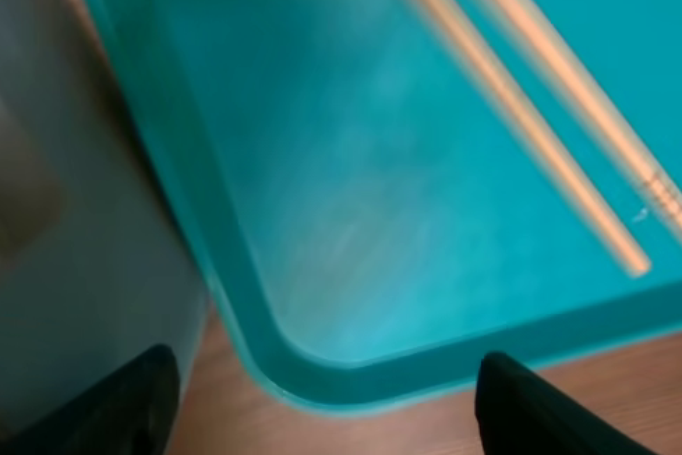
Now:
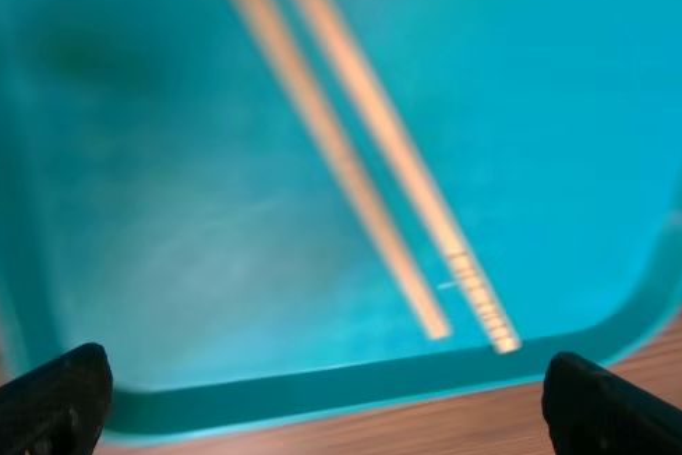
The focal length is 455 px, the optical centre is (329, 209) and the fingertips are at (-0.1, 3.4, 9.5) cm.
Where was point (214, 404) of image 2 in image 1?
[411, 369]
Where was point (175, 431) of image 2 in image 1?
[381, 399]
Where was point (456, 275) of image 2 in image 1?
[653, 203]
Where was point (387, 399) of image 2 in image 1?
[593, 346]
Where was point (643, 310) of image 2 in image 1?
out of view
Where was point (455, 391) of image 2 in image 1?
[670, 328]
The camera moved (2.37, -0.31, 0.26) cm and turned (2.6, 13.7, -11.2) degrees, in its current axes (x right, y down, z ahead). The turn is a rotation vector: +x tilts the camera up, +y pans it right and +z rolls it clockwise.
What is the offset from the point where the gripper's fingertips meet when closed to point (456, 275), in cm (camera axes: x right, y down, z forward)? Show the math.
Same point in image 1: (653, 203)
Lens distortion: small
Without the rotation = (653, 203) rotated by (-2.6, -13.7, 11.2) degrees = (506, 269)
Shift in x = 506 − 456 = 50 px
Pixels from centre = 506 − 329 = 177 px
Depth = (focal length × move right − pixels from centre × move ahead) / shift = (455 × 2.37 − 177 × 0.26) / 50 = (1078.35 − 46.02) / 50 = 1032.33 / 50 = 20.6 cm
Right of the camera = (x − centre x) × depth / focal length = (456 − 329) × 20.6 / 455 = 5.7 cm
Down from the camera = (y − centre y) × depth / focal length = (275 − 209) × 20.6 / 455 = 3.0 cm
From the fingertips = (right, down, depth) − fingertips = (5.7, 3.0, 20.6) − (-0.1, 3.4, 9.5) = (5.8, -0.4, 11.1) cm
Would closing now pinch that exact spot? no
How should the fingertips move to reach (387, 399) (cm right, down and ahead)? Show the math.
Same point in image 1: (593, 346)
Lens distortion: small
Without the rotation = (593, 346) rotated by (-2.6, -13.7, 11.2) degrees = (437, 390)
Shift in x = 437 − 387 = 50 px
Pixels from centre = 437 − 329 = 108 px
Depth = (focal length × move right − pixels from centre × move ahead) / shift = (455 × 2.37 − 108 × 0.26) / 50 = (1078.35 − 28.08) / 50 = 1050.27 / 50 = 21.0 cm
Right of the camera = (x − centre x) × depth / focal length = (387 − 329) × 21.0 / 455 = 2.7 cm
Down from the camera = (y − centre y) × depth / focal length = (399 − 209) × 21.0 / 455 = 8.8 cm
From the fingertips = (right, down, depth) − fingertips = (2.7, 8.8, 21.0) − (-0.1, 3.4, 9.5) = (2.8, 5.4, 11.5) cm
Would closing now pinch that exact spot? no
